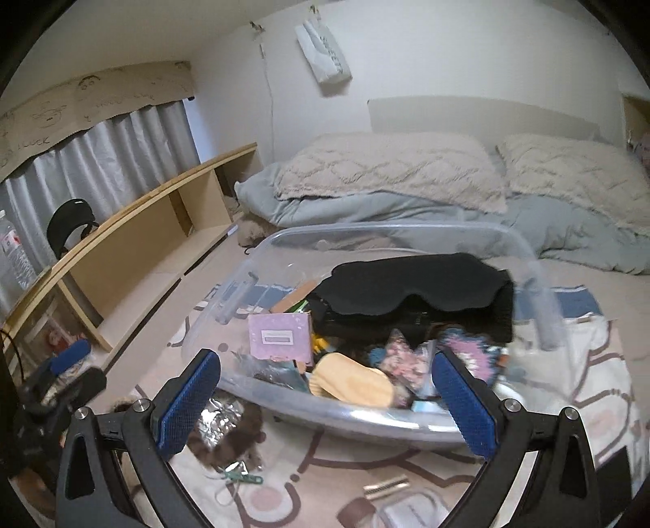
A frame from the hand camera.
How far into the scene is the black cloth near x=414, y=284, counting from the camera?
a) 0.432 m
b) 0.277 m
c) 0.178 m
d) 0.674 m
b) 0.277 m
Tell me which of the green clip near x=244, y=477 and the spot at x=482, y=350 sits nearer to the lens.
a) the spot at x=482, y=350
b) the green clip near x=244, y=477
a) the spot at x=482, y=350
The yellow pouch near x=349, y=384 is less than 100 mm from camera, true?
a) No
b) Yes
a) No
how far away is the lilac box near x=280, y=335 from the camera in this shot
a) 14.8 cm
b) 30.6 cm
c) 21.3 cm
b) 30.6 cm
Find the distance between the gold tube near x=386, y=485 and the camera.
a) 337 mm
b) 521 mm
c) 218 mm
c) 218 mm
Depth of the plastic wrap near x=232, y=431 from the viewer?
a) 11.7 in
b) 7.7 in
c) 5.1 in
a) 11.7 in
